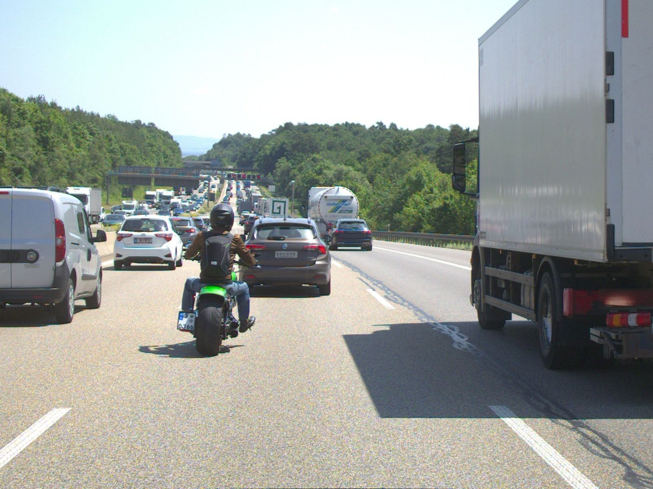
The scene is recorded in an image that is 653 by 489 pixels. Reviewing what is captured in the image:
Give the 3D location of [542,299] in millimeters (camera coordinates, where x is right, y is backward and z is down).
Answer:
(2383, -15406, 603)

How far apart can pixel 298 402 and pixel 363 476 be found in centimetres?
336

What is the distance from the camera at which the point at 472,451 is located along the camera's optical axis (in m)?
9.23

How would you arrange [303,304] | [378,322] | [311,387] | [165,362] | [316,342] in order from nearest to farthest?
1. [311,387]
2. [165,362]
3. [316,342]
4. [378,322]
5. [303,304]

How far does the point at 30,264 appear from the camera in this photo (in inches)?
727

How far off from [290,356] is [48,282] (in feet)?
15.0

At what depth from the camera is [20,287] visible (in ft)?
60.6

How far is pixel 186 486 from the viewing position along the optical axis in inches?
313

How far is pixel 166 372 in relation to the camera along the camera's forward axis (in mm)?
13760

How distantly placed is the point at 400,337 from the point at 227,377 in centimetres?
504

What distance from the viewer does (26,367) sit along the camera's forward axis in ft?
46.2

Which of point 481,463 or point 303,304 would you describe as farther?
point 303,304

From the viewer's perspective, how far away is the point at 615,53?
1122 centimetres

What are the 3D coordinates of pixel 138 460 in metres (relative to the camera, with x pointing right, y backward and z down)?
(-1.18, -8.80, 1.35)

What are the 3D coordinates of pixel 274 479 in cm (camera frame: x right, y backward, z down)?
(-30, -815, 136)

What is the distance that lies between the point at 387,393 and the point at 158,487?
4.59 meters

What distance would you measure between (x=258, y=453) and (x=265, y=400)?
2.67 m

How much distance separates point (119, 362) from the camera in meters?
14.6

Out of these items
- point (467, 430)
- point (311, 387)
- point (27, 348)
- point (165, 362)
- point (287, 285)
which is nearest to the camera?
point (467, 430)

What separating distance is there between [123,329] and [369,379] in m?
6.20

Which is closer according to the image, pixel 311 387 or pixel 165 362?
pixel 311 387

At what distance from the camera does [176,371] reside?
45.2ft

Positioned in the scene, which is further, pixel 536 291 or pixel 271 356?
pixel 536 291
